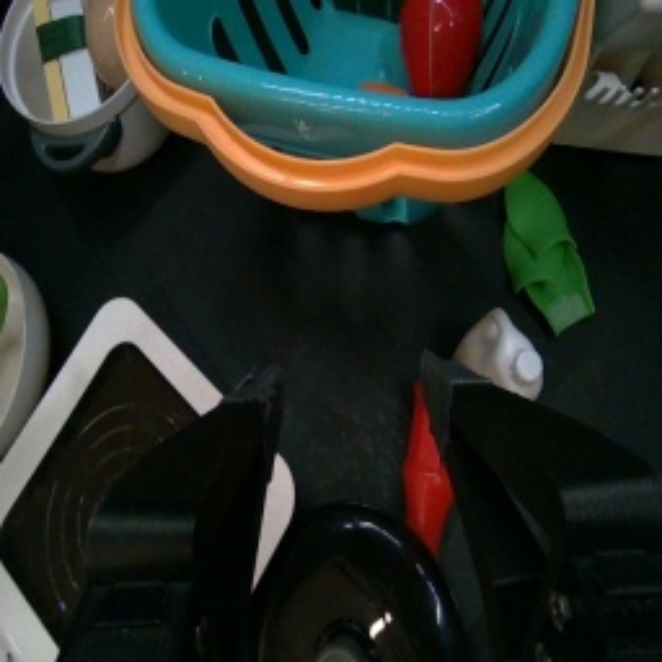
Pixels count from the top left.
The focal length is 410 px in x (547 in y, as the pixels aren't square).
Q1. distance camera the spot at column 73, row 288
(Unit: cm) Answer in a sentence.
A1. Along the camera's viewing axis, the spot at column 73, row 288 is 29.7 cm out.

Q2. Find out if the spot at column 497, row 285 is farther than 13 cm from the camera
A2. Yes.

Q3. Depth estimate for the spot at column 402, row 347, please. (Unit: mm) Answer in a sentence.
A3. Measured from the camera, the spot at column 402, row 347 is 256 mm away.

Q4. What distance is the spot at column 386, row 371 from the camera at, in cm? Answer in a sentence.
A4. The depth of the spot at column 386, row 371 is 25.4 cm.

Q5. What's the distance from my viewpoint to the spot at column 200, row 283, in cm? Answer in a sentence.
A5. Seen from the camera, the spot at column 200, row 283 lies at a depth of 28.4 cm.

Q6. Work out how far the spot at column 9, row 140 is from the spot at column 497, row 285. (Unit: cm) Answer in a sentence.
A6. Between the spot at column 9, row 140 and the spot at column 497, row 285, the distance is 39.8 cm.

